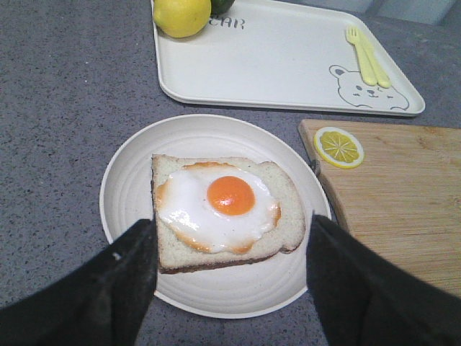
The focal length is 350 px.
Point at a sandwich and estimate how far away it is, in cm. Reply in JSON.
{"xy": [224, 205], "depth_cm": 29.6}
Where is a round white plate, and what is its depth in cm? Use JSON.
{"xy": [217, 132], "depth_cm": 36.9}
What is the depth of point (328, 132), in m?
0.405
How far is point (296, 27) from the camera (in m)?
0.589
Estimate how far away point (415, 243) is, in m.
0.335
